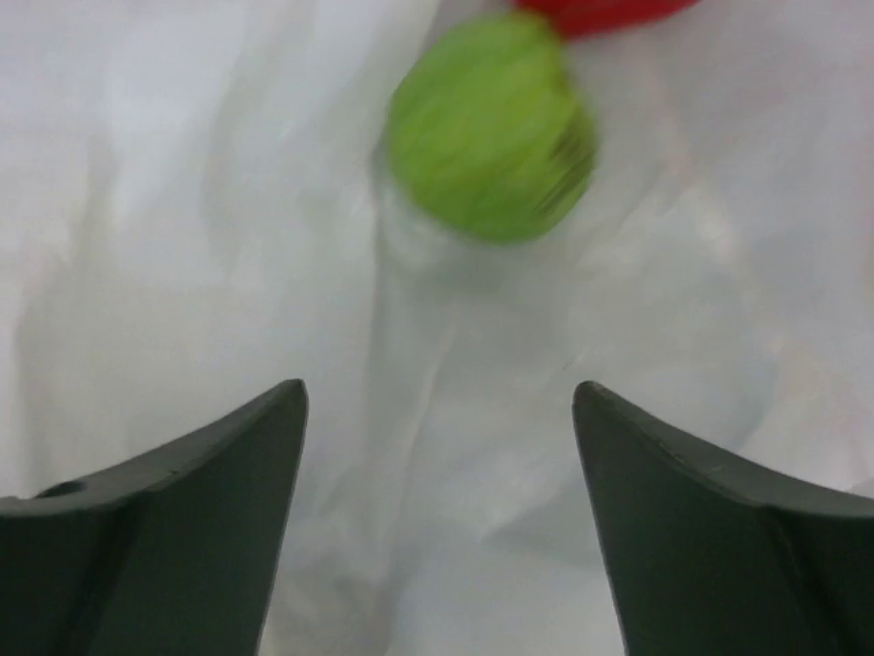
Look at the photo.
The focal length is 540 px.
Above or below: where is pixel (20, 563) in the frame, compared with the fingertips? Pixel (20, 563) appears below the fingertips in the frame.
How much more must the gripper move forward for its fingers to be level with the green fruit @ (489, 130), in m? The green fruit @ (489, 130) is 0.069 metres ahead.
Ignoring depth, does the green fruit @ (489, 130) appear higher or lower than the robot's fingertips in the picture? In the picture, the green fruit @ (489, 130) appears higher than the robot's fingertips.
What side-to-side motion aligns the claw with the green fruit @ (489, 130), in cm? Estimate: 1.6 centimetres to the right.
